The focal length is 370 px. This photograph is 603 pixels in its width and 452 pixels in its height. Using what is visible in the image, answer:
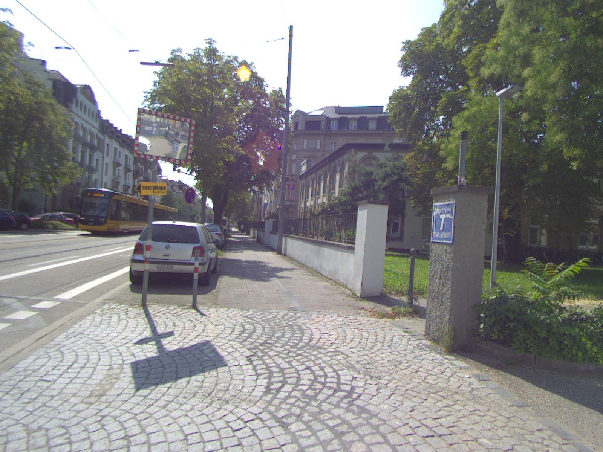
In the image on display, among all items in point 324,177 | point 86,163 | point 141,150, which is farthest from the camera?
point 86,163

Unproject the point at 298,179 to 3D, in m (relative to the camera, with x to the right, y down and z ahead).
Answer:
(-0.34, -5.83, 48.41)

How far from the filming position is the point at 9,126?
28.2 m

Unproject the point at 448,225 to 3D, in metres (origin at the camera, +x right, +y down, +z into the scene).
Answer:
(1.81, -0.01, 4.55)

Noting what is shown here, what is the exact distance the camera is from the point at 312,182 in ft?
131

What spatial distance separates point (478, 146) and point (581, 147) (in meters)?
7.27

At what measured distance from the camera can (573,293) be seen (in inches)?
349

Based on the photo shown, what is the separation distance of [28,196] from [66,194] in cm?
582

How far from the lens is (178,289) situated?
24.7 ft

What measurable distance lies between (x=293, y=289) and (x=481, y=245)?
20.4 m

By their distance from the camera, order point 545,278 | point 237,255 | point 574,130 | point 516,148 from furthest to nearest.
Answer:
point 237,255, point 516,148, point 545,278, point 574,130

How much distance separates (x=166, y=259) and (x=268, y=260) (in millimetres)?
6464

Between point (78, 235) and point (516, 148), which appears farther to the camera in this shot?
point (78, 235)

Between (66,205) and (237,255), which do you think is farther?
(66,205)

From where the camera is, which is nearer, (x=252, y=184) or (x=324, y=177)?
(x=252, y=184)

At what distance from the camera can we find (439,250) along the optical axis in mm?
4667

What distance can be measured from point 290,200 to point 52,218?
31.9 m

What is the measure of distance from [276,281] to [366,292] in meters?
2.31

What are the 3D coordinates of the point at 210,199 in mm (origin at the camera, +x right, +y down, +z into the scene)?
(-8625, -2440, 35499)

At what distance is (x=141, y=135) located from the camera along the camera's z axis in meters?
5.91

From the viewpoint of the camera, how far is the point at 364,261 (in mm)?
7514

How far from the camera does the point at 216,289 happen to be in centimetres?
766

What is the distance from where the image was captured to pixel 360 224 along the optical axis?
7597 millimetres
